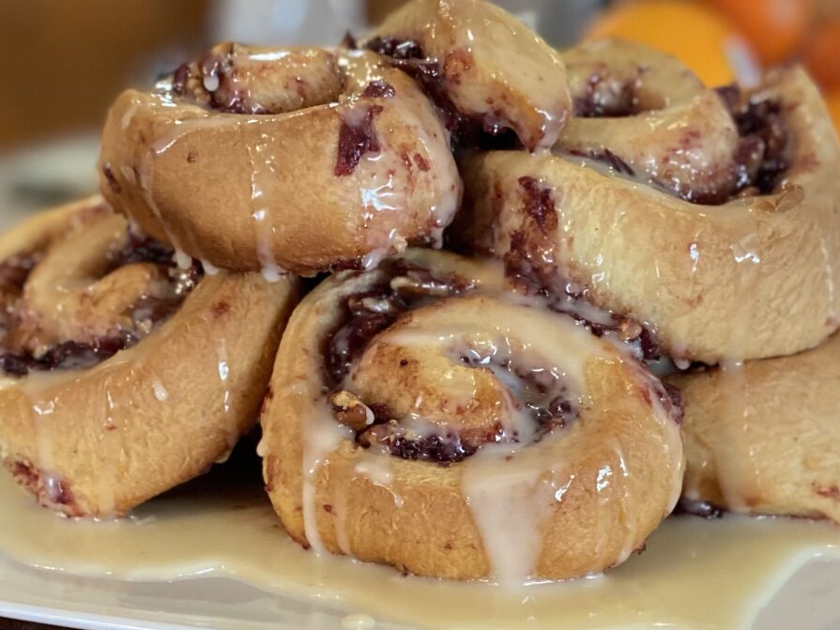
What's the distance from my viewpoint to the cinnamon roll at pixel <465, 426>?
Approximately 37.9 centimetres.
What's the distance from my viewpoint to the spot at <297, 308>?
Approximately 40.4 centimetres.
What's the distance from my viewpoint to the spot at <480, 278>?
Approximately 40.5 centimetres.
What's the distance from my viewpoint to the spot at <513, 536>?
Approximately 36.9 centimetres.
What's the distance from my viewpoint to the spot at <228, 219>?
Approximately 38.8 centimetres.
